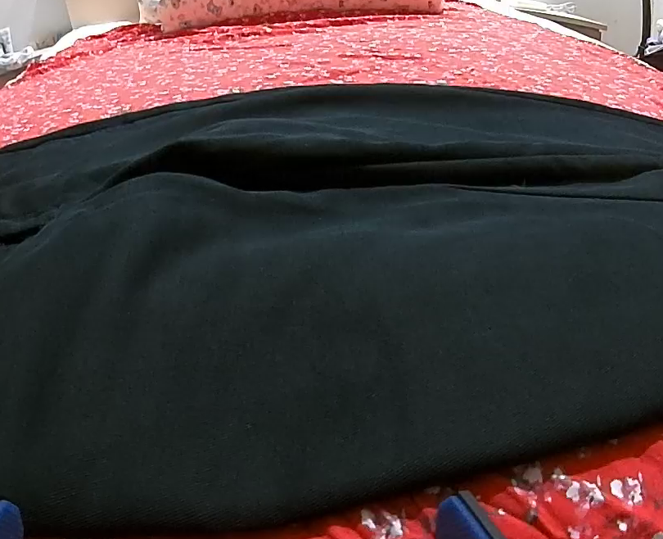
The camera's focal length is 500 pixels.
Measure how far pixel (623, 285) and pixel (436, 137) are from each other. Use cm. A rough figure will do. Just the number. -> 17
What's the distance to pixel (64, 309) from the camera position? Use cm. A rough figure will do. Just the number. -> 16
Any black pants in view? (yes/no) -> yes
